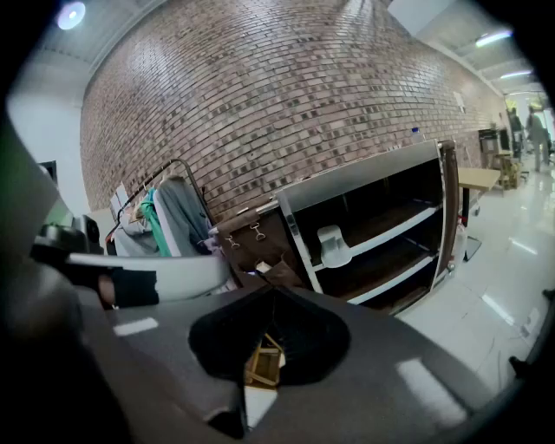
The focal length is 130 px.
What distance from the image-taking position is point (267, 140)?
2.684 ft

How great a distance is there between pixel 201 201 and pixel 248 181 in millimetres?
351

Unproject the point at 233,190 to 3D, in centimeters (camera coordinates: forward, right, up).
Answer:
(91.9, -32.5, 22.3)

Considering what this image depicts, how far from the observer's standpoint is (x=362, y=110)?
719 millimetres

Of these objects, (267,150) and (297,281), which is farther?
(267,150)

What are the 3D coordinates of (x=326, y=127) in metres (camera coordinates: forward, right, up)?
(0.780, 0.340, 0.655)

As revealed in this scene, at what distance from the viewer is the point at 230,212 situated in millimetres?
964

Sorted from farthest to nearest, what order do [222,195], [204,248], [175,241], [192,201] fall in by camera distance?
[222,195] > [192,201] > [204,248] > [175,241]

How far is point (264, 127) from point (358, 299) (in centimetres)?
117.5

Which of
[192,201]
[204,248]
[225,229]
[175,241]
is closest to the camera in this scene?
[225,229]

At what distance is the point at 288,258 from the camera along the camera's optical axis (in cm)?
48.2

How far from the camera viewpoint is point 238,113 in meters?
0.761

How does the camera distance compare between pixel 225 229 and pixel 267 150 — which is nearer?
pixel 225 229

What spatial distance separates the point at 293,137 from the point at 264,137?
203 millimetres

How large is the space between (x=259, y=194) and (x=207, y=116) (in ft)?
2.412

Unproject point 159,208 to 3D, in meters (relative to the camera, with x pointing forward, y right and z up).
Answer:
(0.515, -0.587, 0.061)

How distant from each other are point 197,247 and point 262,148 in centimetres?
74.5

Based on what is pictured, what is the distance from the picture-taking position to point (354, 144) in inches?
31.53

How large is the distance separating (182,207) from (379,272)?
1.156 metres

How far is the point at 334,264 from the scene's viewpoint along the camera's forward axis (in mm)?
469

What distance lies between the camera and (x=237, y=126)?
0.790m

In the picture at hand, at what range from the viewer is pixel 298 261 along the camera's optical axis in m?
0.486

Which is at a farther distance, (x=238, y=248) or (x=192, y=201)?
(x=192, y=201)
